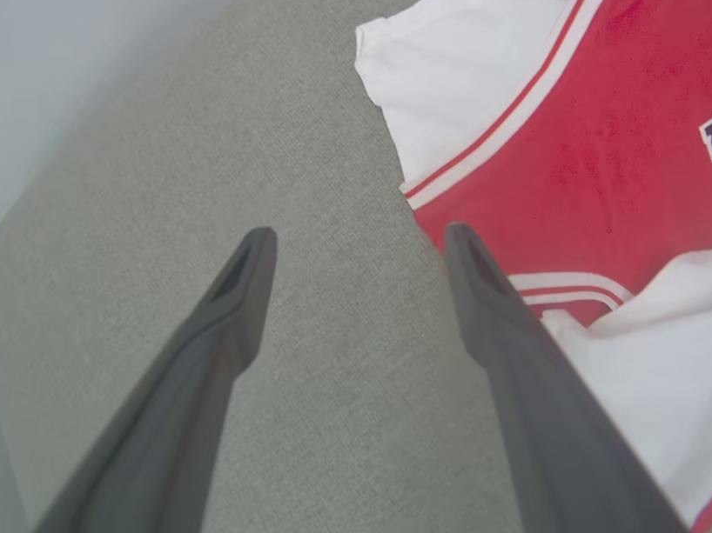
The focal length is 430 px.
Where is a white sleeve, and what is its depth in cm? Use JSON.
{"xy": [450, 56], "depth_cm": 27.5}
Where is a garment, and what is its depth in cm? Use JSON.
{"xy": [690, 112], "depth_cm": 23.2}
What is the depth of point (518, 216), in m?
0.242
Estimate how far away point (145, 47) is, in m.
0.504
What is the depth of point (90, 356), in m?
0.312
